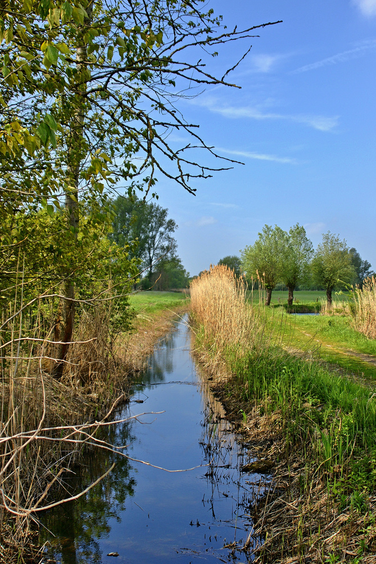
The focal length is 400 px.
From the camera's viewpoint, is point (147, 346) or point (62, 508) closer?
point (62, 508)

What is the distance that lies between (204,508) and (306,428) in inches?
51.9

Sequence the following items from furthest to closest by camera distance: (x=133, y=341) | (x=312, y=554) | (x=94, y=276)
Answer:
(x=133, y=341)
(x=94, y=276)
(x=312, y=554)

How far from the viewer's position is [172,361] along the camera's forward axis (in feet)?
35.5

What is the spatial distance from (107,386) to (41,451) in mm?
2306

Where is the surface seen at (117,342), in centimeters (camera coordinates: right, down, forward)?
(-130, 113, 749)

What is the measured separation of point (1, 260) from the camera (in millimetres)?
3749

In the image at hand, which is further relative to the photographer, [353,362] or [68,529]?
[353,362]

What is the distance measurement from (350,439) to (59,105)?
4.15 metres

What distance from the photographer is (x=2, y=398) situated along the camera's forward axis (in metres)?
3.17

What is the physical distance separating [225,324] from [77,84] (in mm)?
5490

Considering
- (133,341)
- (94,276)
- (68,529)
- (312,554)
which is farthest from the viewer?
(133,341)

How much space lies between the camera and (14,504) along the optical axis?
10.5 ft

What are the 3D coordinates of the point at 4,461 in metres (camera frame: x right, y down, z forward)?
(-1.51, 1.48, 3.32)

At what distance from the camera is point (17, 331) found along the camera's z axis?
382cm

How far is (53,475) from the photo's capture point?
3.47m

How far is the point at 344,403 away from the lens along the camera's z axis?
166 inches

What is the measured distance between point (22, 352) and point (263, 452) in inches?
110

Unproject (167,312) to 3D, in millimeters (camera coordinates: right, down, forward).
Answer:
(-1112, 1714, 22297)

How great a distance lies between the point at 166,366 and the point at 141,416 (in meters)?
3.76

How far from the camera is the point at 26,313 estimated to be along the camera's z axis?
4788mm

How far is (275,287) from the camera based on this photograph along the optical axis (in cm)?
2887
